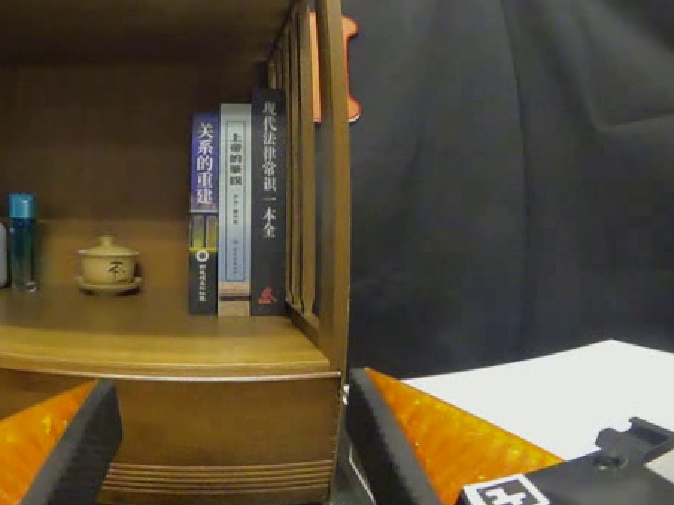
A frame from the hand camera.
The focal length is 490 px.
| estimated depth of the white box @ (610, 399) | 0.516 metres. |
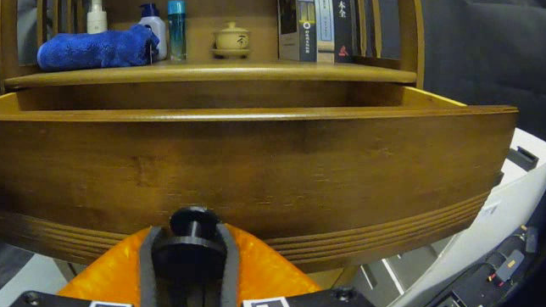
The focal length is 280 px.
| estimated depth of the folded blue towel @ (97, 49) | 0.300 metres. |
